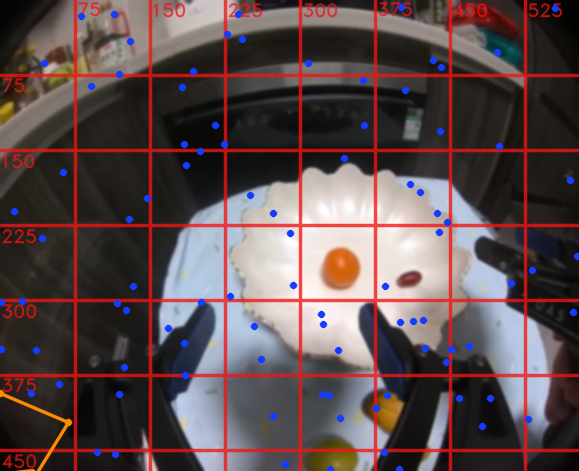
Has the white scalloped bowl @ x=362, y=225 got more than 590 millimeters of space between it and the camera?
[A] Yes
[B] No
B

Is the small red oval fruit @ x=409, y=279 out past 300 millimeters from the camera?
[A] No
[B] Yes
A

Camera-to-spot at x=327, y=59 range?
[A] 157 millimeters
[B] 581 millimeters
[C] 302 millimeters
C

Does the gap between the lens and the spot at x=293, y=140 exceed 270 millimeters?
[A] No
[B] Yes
B

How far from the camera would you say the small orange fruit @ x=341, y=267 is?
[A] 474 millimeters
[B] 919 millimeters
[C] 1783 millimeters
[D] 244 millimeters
D

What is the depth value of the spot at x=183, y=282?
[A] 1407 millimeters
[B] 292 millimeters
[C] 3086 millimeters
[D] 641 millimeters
B

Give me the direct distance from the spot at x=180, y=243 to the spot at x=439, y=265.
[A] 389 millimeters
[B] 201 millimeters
A

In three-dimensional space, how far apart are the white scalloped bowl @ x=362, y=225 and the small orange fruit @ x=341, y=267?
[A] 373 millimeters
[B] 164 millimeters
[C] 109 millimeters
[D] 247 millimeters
C

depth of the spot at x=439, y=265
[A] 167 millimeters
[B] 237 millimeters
B

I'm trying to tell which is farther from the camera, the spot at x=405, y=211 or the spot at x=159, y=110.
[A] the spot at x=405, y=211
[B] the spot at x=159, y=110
B

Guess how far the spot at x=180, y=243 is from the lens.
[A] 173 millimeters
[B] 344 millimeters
B

